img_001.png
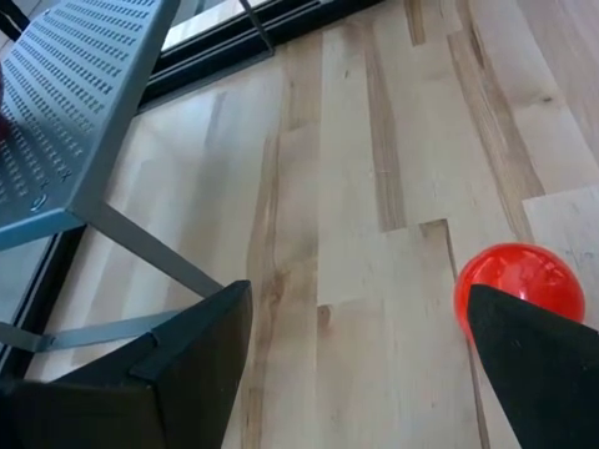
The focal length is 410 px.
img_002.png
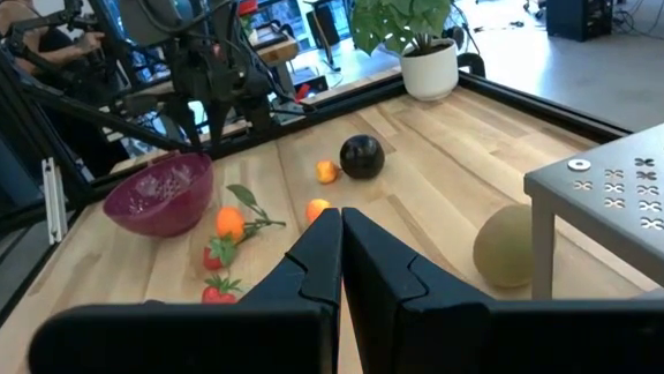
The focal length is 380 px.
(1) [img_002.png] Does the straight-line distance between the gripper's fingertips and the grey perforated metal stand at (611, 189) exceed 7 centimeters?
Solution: yes
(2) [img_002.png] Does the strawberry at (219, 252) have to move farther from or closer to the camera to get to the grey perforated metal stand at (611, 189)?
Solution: closer
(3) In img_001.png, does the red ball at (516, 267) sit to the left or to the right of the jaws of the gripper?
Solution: right
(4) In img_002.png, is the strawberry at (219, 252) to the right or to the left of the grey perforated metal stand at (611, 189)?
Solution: left
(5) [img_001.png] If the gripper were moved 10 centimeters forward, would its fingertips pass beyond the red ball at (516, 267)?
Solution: yes
